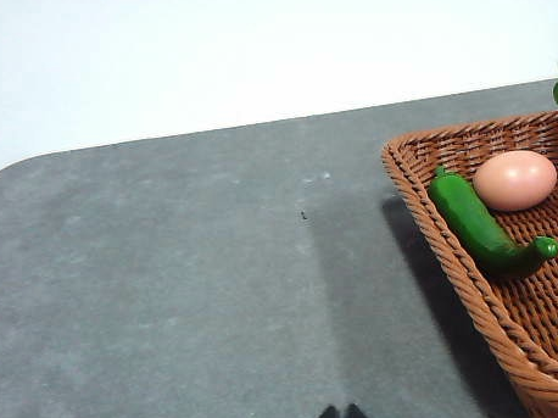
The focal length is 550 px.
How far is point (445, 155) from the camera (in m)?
0.460
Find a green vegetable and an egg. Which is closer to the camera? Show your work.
Green vegetable: at (497, 255), depth ≈ 33.9 cm
Egg: at (517, 179), depth ≈ 41.0 cm
Comparison: 33.9 < 41.0
Answer: green vegetable
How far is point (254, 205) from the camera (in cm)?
53.1
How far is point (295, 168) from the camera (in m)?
0.598
